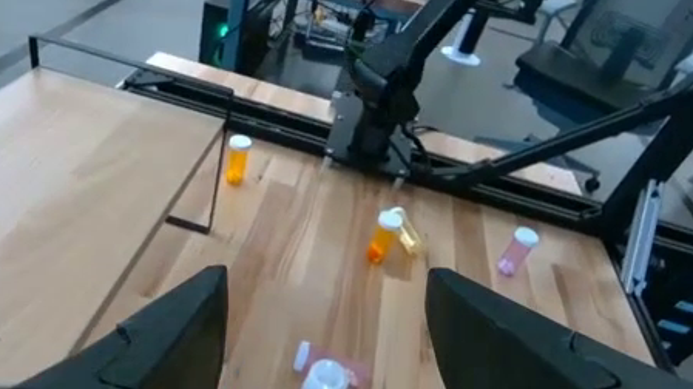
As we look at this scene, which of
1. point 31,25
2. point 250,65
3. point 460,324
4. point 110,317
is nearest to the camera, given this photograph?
point 460,324

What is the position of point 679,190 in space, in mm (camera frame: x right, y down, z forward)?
(1830, -19, 2959)

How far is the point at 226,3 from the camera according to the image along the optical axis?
2043 mm

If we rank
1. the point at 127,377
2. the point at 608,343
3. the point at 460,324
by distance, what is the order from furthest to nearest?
the point at 608,343 > the point at 460,324 > the point at 127,377

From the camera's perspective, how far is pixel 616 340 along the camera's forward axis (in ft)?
1.961

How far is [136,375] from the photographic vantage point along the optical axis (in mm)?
58

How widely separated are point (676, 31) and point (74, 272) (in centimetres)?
250.8

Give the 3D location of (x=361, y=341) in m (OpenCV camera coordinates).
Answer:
(0.014, 0.146, 0.496)

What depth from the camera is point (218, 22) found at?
80.62 inches

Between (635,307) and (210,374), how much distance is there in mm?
689

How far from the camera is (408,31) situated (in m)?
0.647

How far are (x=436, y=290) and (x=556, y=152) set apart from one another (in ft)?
2.114

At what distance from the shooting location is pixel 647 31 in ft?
7.250

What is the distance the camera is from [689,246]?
2.502 feet

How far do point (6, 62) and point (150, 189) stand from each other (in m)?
2.396

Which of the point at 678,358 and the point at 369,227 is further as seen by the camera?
the point at 678,358

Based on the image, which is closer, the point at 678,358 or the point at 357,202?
the point at 357,202

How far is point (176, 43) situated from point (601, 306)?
2650 millimetres

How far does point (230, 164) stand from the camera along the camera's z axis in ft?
2.084

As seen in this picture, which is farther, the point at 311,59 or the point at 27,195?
the point at 311,59

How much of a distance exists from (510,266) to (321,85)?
2.001 metres

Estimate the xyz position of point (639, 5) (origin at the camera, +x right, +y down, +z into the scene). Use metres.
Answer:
(1.224, -0.795, 2.248)

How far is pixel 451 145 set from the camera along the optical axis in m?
0.855
